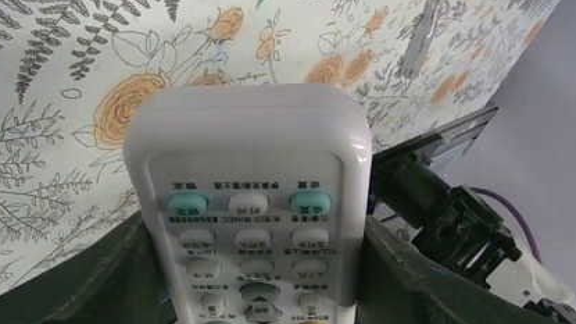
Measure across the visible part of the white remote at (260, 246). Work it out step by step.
Physical size ≈ 4.5 cm
Endpoints: (156, 246), (360, 246)
Size in the image = 360 - 156 = 204 px
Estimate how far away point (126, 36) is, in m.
0.207
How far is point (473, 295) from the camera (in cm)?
8.8
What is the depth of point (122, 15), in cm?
20.0
